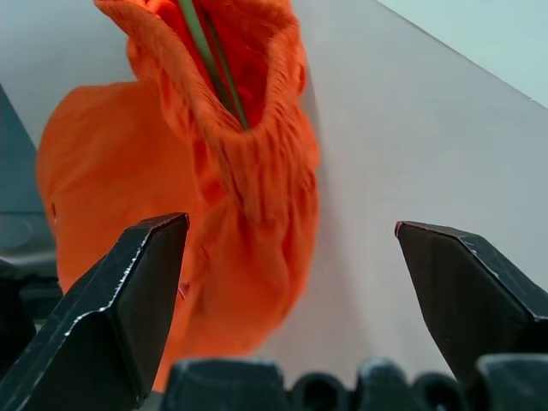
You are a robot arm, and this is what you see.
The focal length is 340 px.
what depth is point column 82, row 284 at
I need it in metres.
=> 0.06 metres.
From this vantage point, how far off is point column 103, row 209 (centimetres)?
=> 21 centimetres.
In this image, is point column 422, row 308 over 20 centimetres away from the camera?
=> No.
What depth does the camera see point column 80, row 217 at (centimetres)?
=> 21 centimetres.
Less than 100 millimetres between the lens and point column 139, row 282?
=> Yes.
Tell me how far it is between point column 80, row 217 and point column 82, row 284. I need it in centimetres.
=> 17 centimetres.
